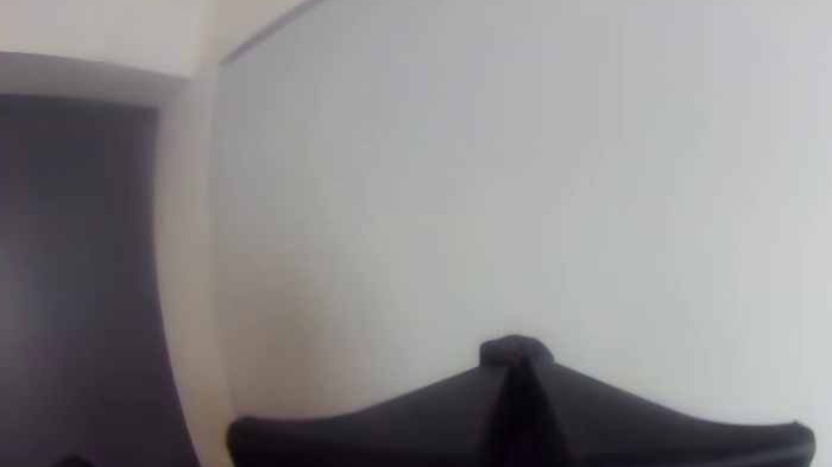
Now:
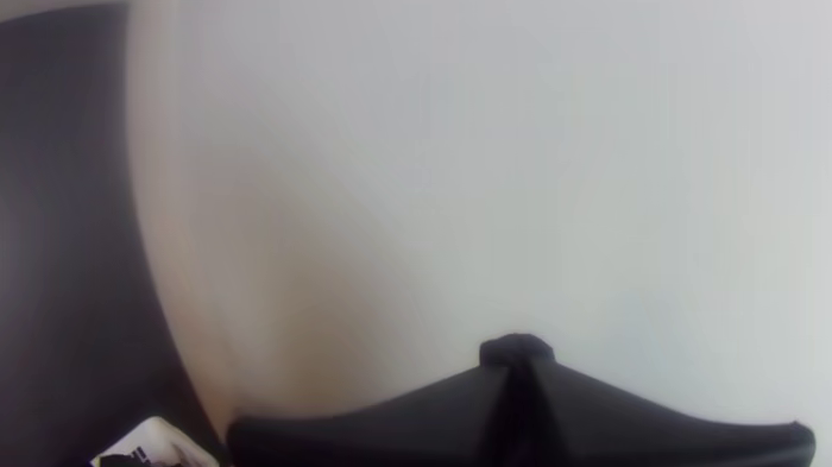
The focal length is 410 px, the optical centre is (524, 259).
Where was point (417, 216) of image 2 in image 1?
[437, 372]
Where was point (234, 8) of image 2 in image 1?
[264, 155]
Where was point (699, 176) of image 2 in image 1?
[671, 338]
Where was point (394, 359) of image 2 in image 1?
out of view
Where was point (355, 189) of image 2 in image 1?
[382, 344]
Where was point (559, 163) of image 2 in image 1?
[555, 333]
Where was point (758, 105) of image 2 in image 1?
[720, 273]
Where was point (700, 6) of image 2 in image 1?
[670, 191]
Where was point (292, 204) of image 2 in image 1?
[323, 349]
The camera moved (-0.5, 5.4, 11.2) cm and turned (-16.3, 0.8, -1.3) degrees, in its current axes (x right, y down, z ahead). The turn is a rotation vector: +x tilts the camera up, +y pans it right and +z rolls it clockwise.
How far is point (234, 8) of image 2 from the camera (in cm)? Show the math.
Match in image 1: (264, 155)
Lens distortion: too large to triangulate
Estimated depth ≈ 55.3 cm
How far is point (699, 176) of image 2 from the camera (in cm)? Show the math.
Match in image 1: (671, 338)
Lens distortion: too large to triangulate
Estimated depth ≈ 42.2 cm
